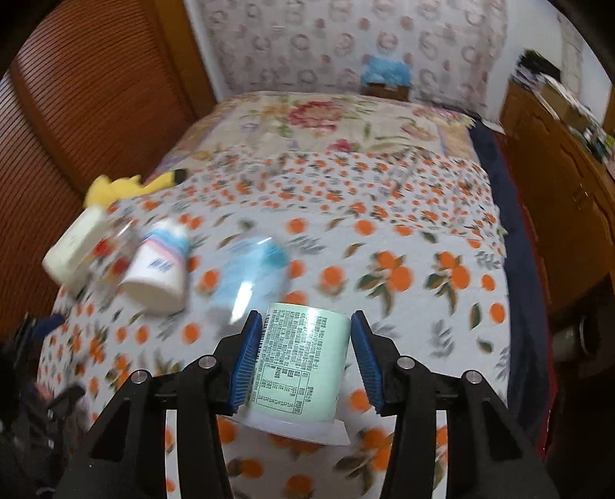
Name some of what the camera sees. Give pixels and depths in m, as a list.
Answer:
- pale green plastic cup [295, 369]: 0.096 m

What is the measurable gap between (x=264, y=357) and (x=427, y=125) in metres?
1.105

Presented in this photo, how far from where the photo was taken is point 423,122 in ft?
2.743

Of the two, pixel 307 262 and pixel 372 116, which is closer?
pixel 307 262

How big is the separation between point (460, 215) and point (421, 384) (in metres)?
0.616

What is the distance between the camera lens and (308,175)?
2.276 ft

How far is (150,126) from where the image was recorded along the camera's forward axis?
2.630 ft

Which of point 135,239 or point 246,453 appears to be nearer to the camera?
point 246,453

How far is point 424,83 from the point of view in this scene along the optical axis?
4.052 feet

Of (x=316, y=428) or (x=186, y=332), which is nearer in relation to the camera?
(x=316, y=428)

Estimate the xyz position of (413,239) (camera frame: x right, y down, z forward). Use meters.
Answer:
(0.113, -0.021, 0.232)

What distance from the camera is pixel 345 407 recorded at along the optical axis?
0.163m

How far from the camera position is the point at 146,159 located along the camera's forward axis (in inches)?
33.33

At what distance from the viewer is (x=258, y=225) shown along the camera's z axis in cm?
26.8

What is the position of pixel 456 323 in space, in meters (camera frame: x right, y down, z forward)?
(0.140, 0.060, 0.182)

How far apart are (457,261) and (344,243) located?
0.407 ft

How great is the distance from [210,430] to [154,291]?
0.179m

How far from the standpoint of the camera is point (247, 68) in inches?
58.76
